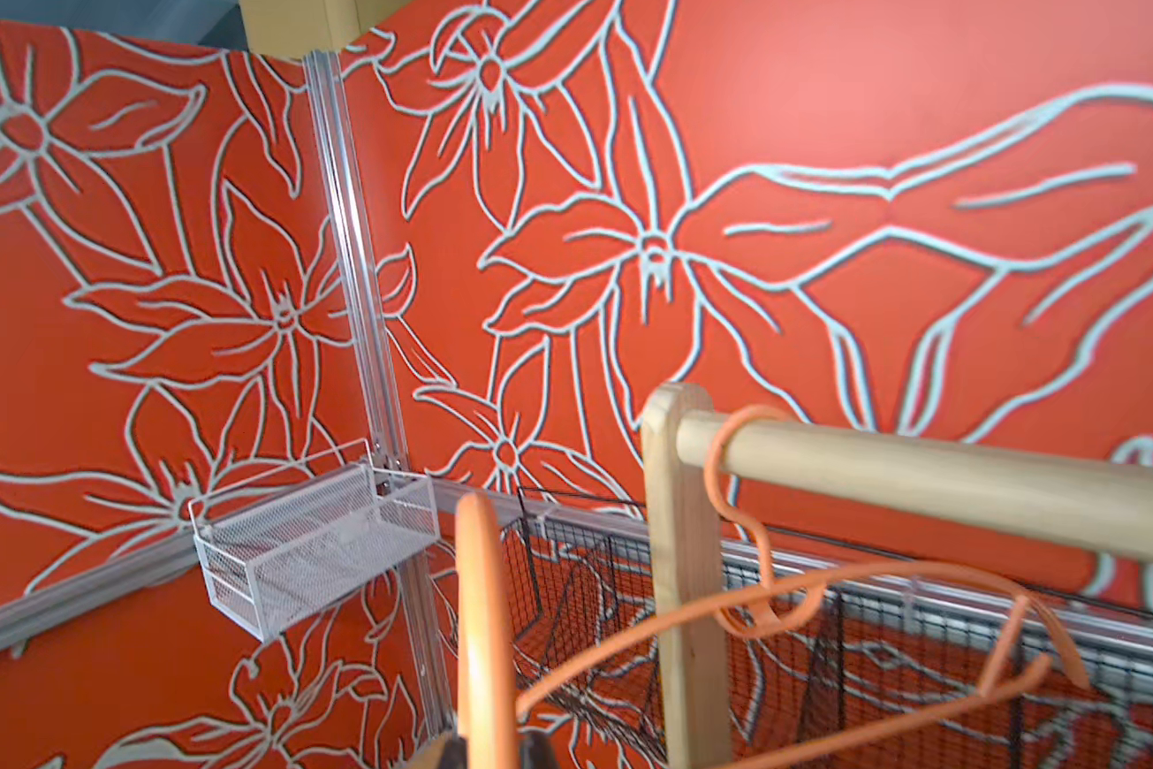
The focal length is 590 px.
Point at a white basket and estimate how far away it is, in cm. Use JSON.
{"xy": [289, 551], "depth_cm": 63.0}
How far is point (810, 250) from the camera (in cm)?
44.8
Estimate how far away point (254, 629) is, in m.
0.627
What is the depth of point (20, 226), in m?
0.574
